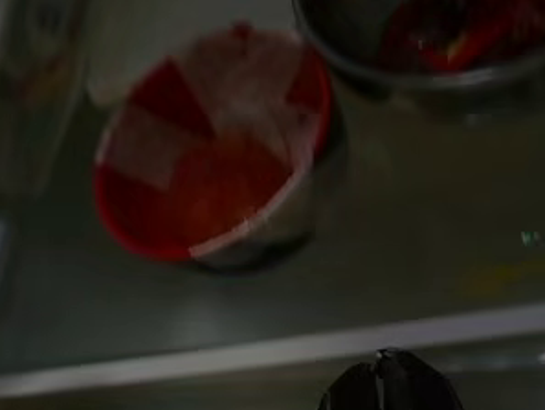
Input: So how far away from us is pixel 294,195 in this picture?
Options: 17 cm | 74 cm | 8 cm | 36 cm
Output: 36 cm
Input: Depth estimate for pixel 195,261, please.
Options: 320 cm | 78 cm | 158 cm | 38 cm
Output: 38 cm
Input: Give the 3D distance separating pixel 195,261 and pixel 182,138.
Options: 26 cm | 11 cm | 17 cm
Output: 11 cm
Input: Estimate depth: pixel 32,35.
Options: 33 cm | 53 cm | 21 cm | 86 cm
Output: 53 cm
